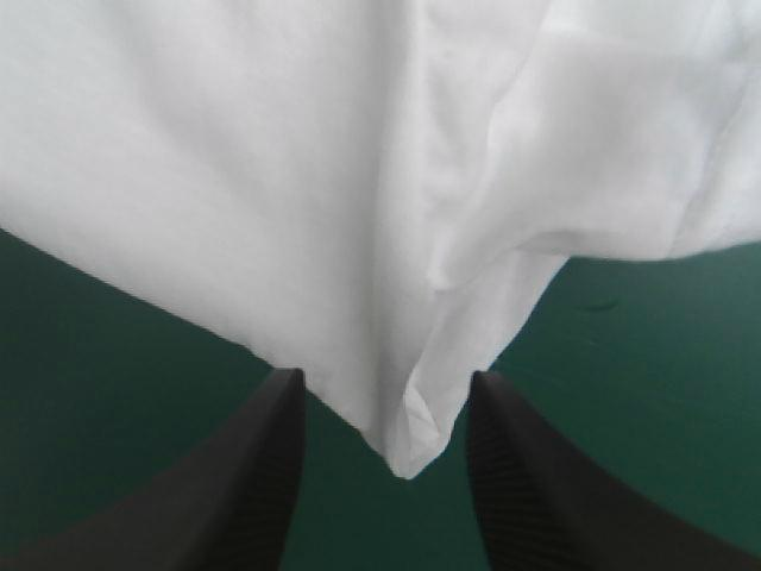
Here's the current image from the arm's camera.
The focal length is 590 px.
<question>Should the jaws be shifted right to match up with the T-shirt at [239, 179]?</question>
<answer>nope</answer>
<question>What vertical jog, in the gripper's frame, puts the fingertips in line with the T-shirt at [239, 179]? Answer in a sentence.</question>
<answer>On the wrist cam picture, the T-shirt at [239, 179] is away from where the fingers aim, vertically, by 0.039 m up.</answer>
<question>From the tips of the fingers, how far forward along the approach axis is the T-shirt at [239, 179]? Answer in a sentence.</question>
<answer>For the fingertips to be even with the T-shirt at [239, 179], the arm must advance 0.045 m.</answer>
